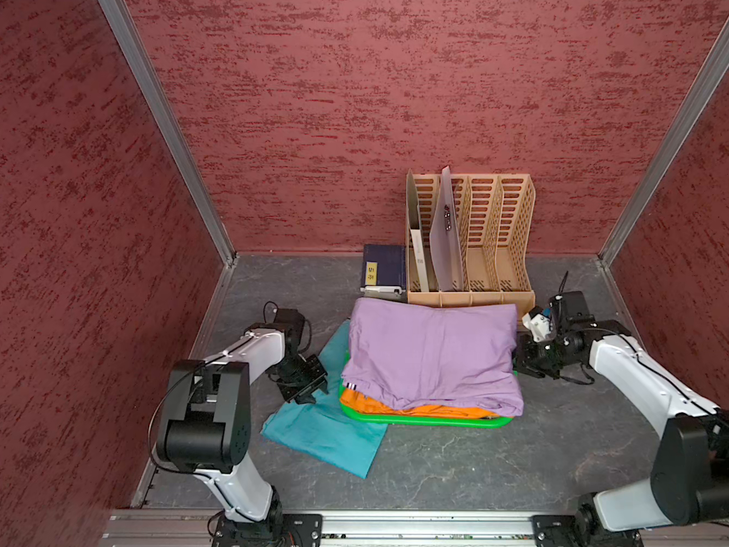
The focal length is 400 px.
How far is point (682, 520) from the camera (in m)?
0.448
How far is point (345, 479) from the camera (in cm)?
82.4
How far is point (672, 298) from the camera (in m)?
0.982
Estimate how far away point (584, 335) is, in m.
0.636
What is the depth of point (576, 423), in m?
0.908
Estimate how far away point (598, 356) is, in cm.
61.0
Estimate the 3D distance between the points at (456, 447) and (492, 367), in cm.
19.8
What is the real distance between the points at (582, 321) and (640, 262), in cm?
57.0
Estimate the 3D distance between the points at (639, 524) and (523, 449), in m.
0.307
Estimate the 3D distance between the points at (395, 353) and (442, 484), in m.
0.286
